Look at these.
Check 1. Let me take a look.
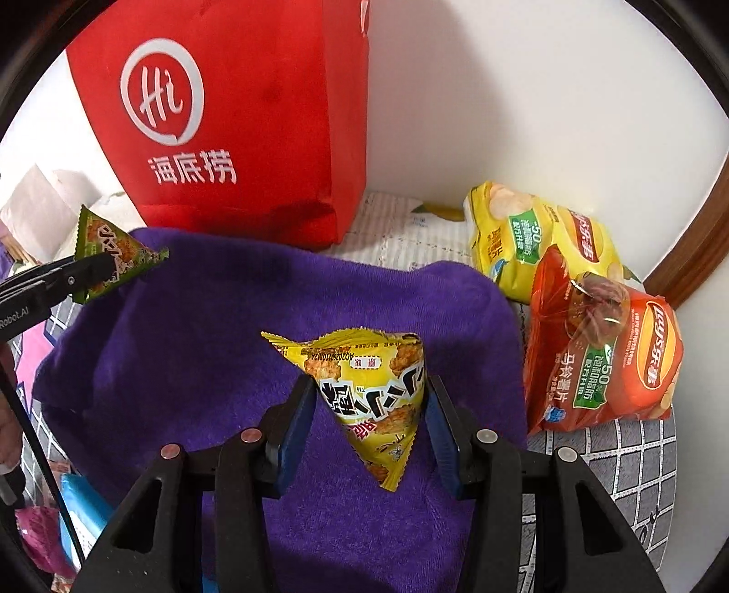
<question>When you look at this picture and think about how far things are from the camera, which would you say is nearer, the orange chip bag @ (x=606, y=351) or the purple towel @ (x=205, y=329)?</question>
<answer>the orange chip bag</answer>
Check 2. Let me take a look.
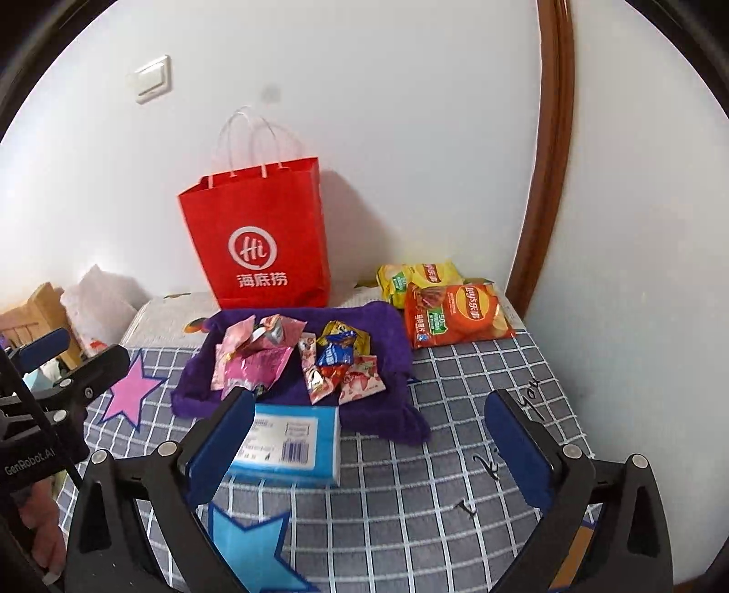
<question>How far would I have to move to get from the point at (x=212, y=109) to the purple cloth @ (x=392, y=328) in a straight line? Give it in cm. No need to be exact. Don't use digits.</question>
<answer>fifty-two centimetres</answer>
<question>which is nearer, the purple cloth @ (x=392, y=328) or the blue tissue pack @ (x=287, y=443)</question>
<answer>the blue tissue pack</answer>
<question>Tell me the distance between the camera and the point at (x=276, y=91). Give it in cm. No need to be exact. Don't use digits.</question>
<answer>thirty-six centimetres</answer>
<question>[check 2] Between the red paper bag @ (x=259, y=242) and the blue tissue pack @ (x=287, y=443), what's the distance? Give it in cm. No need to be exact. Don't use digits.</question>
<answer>thirty centimetres</answer>
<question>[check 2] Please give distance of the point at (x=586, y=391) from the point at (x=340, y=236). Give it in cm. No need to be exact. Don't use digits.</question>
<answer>sixty-one centimetres</answer>
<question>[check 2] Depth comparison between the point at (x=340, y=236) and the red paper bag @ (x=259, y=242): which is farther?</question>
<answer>the point at (x=340, y=236)</answer>
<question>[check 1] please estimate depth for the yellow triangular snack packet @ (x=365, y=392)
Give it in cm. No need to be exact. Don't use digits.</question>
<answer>nine centimetres</answer>
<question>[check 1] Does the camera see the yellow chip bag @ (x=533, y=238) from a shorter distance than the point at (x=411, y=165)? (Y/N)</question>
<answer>Y</answer>
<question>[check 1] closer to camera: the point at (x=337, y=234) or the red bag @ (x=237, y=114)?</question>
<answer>the red bag @ (x=237, y=114)</answer>
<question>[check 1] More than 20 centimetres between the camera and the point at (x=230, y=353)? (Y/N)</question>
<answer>N</answer>
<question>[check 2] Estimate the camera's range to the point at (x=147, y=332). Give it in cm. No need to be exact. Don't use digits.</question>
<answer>forty-eight centimetres</answer>
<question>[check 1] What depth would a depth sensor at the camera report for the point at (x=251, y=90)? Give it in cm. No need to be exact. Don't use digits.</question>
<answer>ten centimetres</answer>
